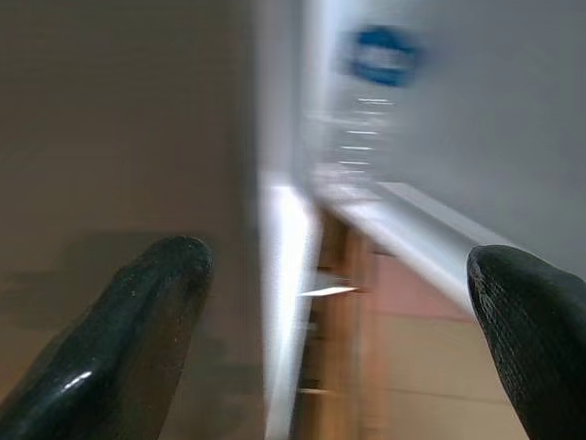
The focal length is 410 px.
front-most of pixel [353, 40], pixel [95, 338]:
pixel [95, 338]
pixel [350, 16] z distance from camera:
44.3 centimetres
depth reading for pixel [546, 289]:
7.0 centimetres
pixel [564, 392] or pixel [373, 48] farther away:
pixel [373, 48]
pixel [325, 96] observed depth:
48.5 centimetres
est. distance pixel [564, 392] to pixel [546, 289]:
1.6 centimetres
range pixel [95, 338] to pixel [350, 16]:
45.9 centimetres
